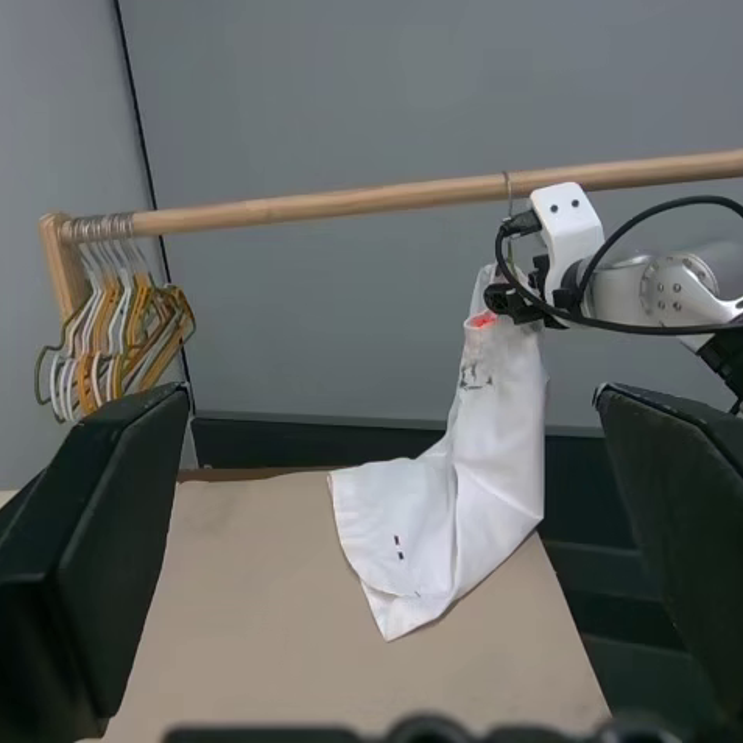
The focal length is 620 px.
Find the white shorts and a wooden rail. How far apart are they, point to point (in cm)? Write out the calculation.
White shorts: at (458, 496), depth ≈ 57.7 cm
Wooden rail: at (351, 198), depth ≈ 68.9 cm
Gap across the image ≈ 32.7 cm
Depth gap = 68.9 − 57.7 = 11.2 cm
Straight-line distance = √(gap across the image² + depth gap²) = √(32.7² + 11.2²) = 34.6 cm
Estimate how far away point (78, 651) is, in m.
0.065
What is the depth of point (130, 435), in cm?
7.7
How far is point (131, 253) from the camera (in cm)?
71.2
